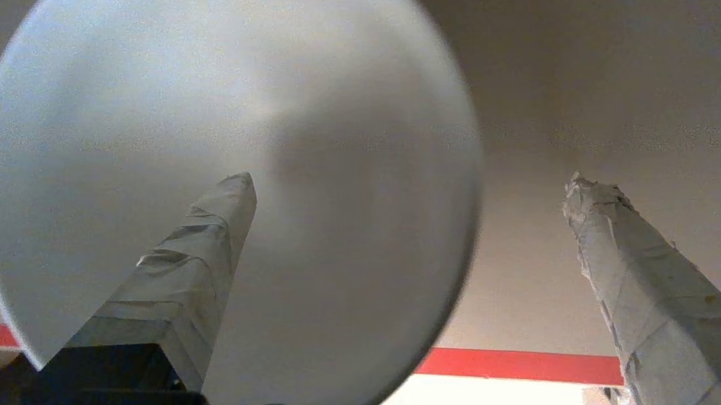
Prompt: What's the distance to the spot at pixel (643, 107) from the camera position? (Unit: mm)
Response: Its depth is about 136 mm.

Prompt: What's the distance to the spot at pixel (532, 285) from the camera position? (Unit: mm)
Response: Its depth is about 140 mm.

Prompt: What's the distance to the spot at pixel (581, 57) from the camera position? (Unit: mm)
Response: Its depth is about 139 mm.

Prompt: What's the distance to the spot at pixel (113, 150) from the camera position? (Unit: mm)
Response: Its depth is about 128 mm.

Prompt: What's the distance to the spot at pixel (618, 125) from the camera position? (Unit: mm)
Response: Its depth is about 137 mm.

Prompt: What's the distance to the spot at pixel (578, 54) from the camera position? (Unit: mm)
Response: Its depth is about 139 mm.

